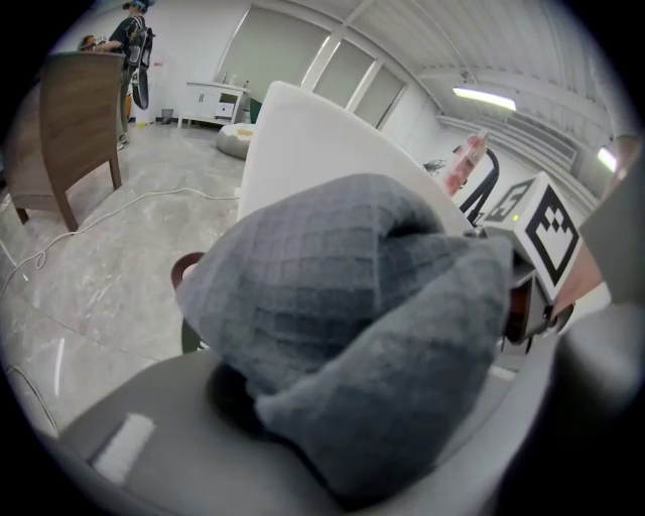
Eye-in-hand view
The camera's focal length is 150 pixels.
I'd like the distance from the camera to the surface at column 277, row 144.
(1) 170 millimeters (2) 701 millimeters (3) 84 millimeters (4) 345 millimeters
1
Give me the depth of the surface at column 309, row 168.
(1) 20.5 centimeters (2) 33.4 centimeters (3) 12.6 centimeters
1
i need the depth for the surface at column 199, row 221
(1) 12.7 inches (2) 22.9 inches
2
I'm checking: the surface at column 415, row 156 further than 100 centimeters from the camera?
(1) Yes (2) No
1
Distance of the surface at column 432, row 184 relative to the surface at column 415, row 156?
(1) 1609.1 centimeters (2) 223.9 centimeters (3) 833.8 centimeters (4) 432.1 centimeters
4
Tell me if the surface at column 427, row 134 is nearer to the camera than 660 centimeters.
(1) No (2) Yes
2
